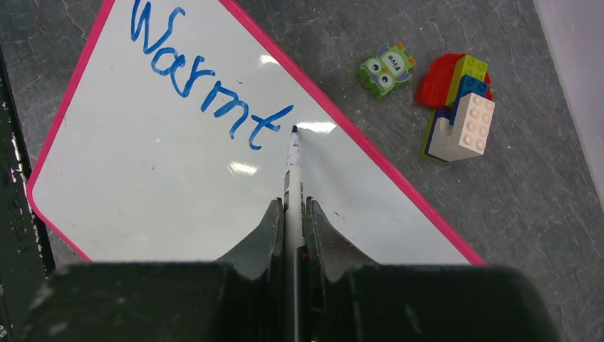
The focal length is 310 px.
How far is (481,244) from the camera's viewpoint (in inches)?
16.07

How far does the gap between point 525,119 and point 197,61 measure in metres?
0.47

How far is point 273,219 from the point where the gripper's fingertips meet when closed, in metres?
0.04

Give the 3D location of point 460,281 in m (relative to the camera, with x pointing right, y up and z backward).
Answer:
(0.016, -0.011, -0.032)

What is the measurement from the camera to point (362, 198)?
188mm

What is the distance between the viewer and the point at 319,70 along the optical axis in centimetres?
38.9

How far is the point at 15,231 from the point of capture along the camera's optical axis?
0.31 m

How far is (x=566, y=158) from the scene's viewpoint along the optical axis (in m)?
0.45

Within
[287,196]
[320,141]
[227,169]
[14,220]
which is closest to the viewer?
[287,196]

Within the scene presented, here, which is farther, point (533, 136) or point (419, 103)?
point (533, 136)

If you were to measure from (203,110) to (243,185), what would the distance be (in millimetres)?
55

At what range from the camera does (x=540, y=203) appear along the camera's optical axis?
432mm

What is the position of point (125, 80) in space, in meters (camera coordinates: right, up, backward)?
(-0.118, 0.061, -0.206)

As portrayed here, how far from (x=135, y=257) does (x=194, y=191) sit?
10.6cm

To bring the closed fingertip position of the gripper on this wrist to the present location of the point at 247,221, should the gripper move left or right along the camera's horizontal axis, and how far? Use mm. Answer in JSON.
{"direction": "left", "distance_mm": 36}

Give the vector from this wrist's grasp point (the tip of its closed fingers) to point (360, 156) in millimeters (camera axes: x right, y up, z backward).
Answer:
(36, 26, -29)

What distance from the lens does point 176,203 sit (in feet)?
0.76

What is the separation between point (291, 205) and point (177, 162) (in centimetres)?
12.5

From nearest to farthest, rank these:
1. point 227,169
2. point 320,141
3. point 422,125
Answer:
point 320,141 < point 227,169 < point 422,125

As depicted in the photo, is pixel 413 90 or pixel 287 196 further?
pixel 413 90

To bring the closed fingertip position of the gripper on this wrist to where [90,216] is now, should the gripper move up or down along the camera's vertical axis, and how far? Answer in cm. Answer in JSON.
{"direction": "down", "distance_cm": 2.2}

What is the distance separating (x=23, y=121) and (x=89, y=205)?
148 mm

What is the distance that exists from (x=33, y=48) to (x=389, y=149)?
422 millimetres

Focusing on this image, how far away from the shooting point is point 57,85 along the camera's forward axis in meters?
0.33

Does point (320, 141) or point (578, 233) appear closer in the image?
point (320, 141)

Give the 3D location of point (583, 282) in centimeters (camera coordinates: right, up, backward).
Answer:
(40.1, -15.6, -43.4)

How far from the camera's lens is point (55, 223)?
0.29 m
